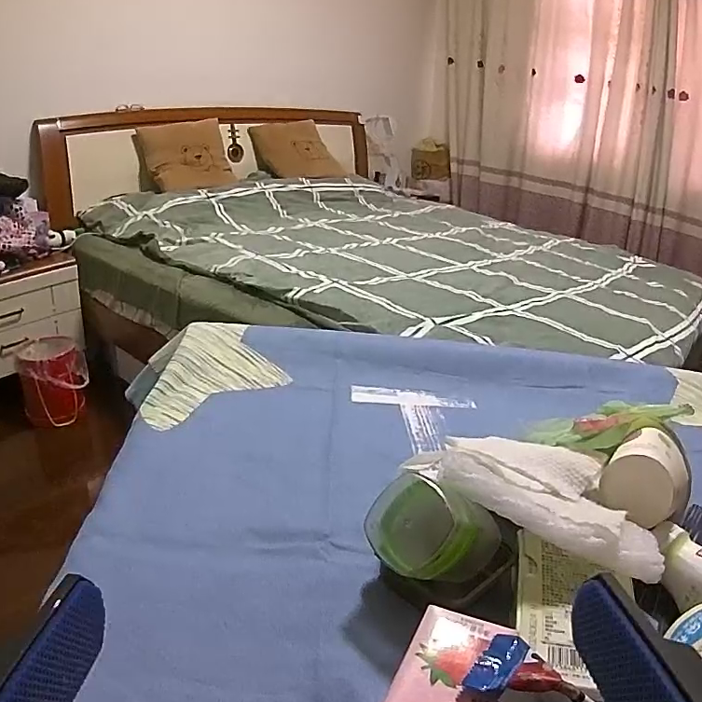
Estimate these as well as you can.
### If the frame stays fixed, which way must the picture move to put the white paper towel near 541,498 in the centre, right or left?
Left

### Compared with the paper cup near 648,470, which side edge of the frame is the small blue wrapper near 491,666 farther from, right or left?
Right

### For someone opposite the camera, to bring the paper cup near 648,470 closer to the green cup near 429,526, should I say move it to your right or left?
Right

